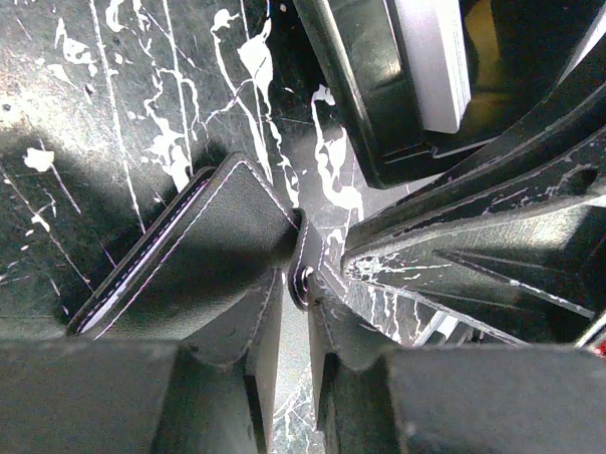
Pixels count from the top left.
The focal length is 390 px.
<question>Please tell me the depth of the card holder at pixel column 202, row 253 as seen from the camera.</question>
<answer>12.5 centimetres.</answer>
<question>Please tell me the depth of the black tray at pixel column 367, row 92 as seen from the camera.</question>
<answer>13.2 centimetres.</answer>
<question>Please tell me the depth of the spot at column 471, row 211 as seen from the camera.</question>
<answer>11.7 centimetres.</answer>
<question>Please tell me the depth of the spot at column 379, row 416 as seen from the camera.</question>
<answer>4.0 centimetres.</answer>
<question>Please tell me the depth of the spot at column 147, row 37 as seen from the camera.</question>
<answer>11.3 centimetres.</answer>
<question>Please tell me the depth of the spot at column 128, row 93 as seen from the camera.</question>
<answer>11.4 centimetres.</answer>
